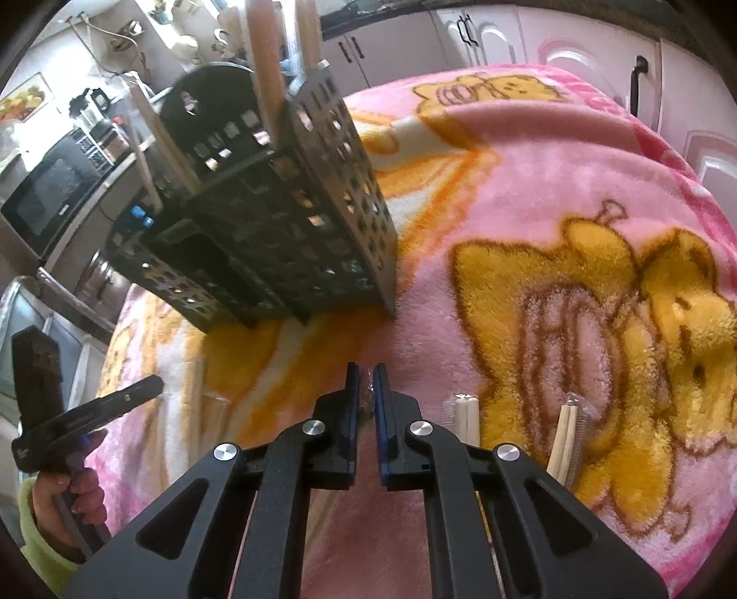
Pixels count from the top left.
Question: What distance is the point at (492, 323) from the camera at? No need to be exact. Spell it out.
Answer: Thirteen centimetres

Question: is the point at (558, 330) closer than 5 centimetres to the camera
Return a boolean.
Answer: False

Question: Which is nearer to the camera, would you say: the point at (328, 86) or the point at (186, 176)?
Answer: The point at (328, 86)

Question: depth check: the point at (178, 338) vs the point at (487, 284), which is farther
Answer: The point at (178, 338)

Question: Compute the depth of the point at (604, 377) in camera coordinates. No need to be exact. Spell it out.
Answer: Nine centimetres

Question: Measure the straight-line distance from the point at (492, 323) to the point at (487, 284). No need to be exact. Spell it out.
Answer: Two centimetres

